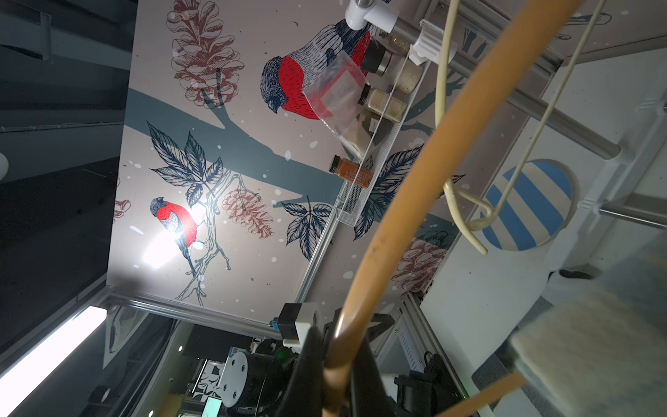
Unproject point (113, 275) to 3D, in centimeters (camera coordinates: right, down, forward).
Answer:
(-67.9, 19.7, 71.4)

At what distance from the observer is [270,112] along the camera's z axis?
0.605m

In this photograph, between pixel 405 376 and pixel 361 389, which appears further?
pixel 405 376

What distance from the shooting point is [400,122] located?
0.538 m

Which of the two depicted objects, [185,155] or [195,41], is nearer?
[195,41]

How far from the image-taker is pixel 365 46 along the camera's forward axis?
1.874 ft

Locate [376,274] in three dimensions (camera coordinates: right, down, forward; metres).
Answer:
(0.013, 0.019, 0.071)

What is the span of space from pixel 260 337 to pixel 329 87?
767 millimetres

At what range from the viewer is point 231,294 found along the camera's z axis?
0.778 metres

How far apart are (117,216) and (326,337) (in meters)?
0.725

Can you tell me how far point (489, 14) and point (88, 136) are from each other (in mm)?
3000

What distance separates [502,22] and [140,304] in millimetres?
1231

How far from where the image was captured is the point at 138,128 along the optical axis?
59.0 cm

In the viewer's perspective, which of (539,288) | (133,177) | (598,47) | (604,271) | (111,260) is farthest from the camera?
(111,260)

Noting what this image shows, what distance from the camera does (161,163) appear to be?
2.042ft

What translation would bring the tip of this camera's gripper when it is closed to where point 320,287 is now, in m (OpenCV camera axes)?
(-0.050, 0.209, 0.702)

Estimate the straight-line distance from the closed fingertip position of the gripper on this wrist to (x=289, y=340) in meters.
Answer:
0.230

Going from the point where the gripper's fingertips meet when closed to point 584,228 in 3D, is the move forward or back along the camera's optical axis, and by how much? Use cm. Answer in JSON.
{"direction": "forward", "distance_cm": 29.9}

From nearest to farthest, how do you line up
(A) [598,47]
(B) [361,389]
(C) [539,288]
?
(B) [361,389] → (C) [539,288] → (A) [598,47]

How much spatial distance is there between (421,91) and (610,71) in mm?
354

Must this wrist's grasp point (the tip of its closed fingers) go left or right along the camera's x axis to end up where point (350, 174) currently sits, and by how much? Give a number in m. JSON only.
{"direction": "right", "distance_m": 0.039}

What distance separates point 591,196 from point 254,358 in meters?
0.581

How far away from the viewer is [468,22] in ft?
1.844

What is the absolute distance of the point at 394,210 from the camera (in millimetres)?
67

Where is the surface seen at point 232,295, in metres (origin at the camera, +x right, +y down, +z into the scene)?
(-0.340, 0.278, 0.778)

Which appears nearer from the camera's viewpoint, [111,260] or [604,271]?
[604,271]

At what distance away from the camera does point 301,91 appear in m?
0.594
